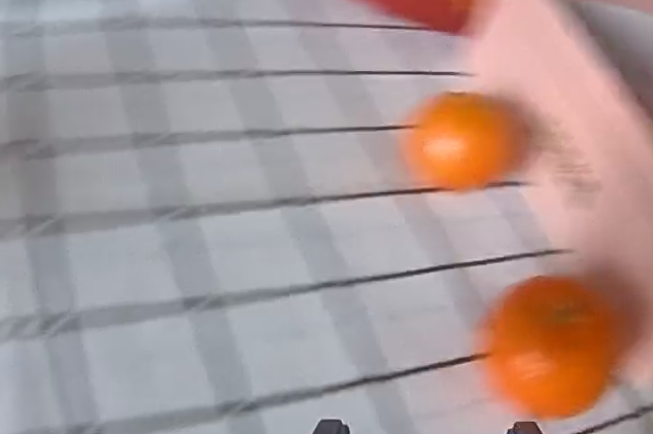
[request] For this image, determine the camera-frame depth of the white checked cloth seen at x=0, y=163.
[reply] 24.5 centimeters.
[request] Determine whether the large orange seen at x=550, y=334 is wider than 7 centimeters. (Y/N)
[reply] N.
